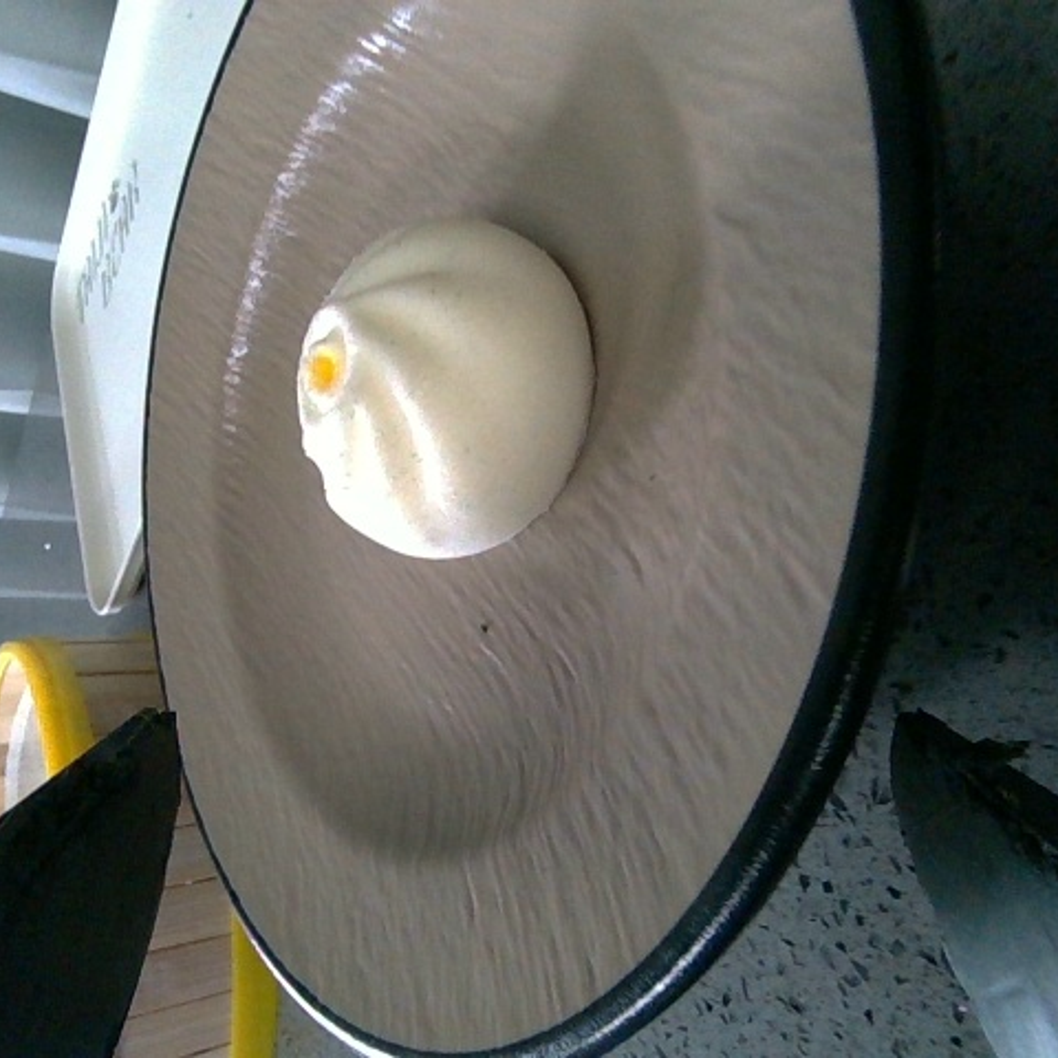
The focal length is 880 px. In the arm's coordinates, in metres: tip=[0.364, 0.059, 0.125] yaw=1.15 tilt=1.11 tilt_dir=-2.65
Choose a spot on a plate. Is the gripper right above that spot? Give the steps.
Plate: pixel (662, 664)
Spot straight below the gripper: (633, 724)
Offset right in the picture ~ 0.003 m
Offset up in the picture ~ 0.008 m
Picture right, in the arm's axes = (cos(yaw), sin(yaw)) = (cos(1.15), sin(1.15)) = (0.408, 0.913)
Picture up, in the arm's axes = (-sin(yaw), cos(yaw)) = (-0.913, 0.408)
Move = offset right * picture right + offset up * picture up = 0.003 * (0.408, 0.913) + 0.008 * (-0.913, 0.408) = (-0.006, 0.006) m
New position = tip + move = (0.364, 0.059) + (-0.006, 0.006) = (0.358, 0.065) m
Length of the move = sqrt((-0.006)**2 + 0.006**2) = 0.008 m
Lined up (within 0.02 m)? 0.008 < 0.02, so yes
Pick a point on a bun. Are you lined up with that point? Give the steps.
Bun: pixel (446, 391)
Spot straight below the gripper: (633, 724)
Offset right in the picture ~ -0.028 m
Offset up in the picture ~ 0.046 m
Picture right, in the arm's axes = (cos(yaw), sin(yaw)) = (cos(1.15), sin(1.15)) = (0.408, 0.913)
Picture up, in the arm's axes = (-sin(yaw), cos(yaw)) = (-0.913, 0.408)
Move = offset right * picture right + offset up * picture up = -0.028 * (0.408, 0.913) + 0.046 * (-0.913, 0.408) = (-0.053, -0.007) m
New position = tip + move = (0.364, 0.059) + (-0.053, -0.007) = (0.311, 0.052) m
Length of the move = sqrt((-0.053)**2 + (-0.007)**2) = 0.053 m
Lined up (within 0.02 m)? 0.053 >= 0.02, so no
